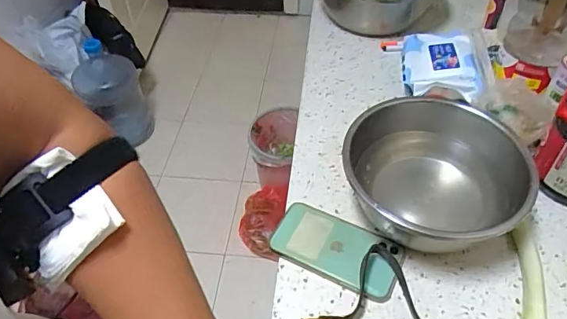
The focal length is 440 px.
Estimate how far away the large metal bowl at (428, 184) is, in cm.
54.4
